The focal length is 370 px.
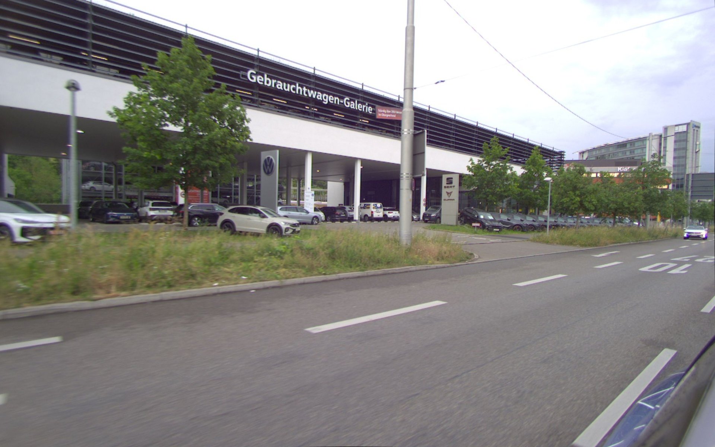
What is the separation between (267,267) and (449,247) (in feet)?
24.4

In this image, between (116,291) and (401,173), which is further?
(401,173)

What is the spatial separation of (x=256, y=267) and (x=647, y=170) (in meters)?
43.6

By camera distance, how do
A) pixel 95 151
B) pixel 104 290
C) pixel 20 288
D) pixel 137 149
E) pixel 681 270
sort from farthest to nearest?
pixel 95 151, pixel 137 149, pixel 681 270, pixel 104 290, pixel 20 288

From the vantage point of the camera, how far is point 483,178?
3609cm

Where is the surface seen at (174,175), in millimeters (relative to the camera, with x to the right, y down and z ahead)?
(-7733, -1834, 16071)

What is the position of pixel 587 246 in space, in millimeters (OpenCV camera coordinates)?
(14262, 1612, 22510)

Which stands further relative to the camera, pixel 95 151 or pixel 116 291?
pixel 95 151

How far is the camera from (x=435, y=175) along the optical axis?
5391 centimetres

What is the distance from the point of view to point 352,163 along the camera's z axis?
41.4 meters

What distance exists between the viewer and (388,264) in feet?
37.3

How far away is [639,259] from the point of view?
1547cm

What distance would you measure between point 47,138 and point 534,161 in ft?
154

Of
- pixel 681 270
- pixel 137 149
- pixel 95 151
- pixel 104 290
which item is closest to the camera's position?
pixel 104 290

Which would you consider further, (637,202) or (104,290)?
(637,202)

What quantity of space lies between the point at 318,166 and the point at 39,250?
126 ft

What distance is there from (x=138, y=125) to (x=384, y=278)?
39.6 feet

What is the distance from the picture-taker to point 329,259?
10.3m

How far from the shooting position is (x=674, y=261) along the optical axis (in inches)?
583

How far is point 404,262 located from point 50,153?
4313 cm

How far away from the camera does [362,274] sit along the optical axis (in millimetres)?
10064

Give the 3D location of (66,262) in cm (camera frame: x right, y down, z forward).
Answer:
(-539, 78, 697)

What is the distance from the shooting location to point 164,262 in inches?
315
